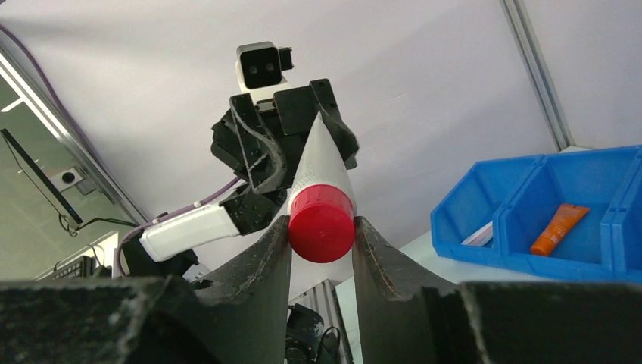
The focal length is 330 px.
<question>Determine the additional camera distance of the point at (300, 309) over the point at (263, 311).</question>
<answer>Approx. 50.4 centimetres</answer>
<question>For this photo, is the point at (263, 16) or the point at (540, 271) closer to the camera?</question>
<answer>The point at (540, 271)</answer>
<question>how far away is the point at (166, 163) from the point at (263, 16)</question>
<answer>Approx. 40.6 centimetres</answer>
<question>Looking at this photo, what's the depth of the point at (68, 67)?</question>
<answer>Approx. 70.0 centimetres</answer>
<question>Determine whether the point at (95, 151) is located at a distance greater than 200 centimetres from the camera. Write 1 for yes and 0 for no.</question>
<answer>0</answer>
<question>Determine the distance from the point at (540, 271) to the point at (263, 311).</question>
<answer>Approx. 58.5 centimetres</answer>
<question>what is distance of the point at (166, 163) to the camera</question>
<answer>Approx. 77.3 centimetres</answer>
<question>Distance between the point at (300, 309) and the point at (68, 67) please</question>
<answer>Approx. 70.9 centimetres</answer>
